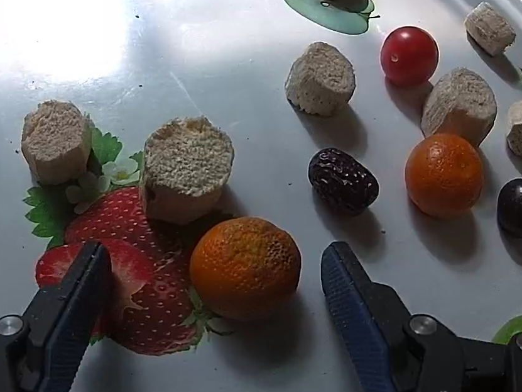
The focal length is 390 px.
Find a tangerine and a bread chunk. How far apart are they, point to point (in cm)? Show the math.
Tangerine: at (245, 267), depth ≈ 9.8 cm
Bread chunk: at (189, 170), depth ≈ 11.8 cm
Gap in the image plane ≈ 2.9 cm
Depth gap = 11.8 - 9.8 = 2.0 cm
Straight-line distance = sqrt(gap in the image plane^2 + depth gap^2) = sqrt(2.9^2 + 2.0^2) = 3.5 cm
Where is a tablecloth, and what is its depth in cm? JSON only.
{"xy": [156, 24], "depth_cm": 18.7}
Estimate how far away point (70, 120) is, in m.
0.13
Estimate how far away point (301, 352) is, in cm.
10.8
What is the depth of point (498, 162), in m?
0.15
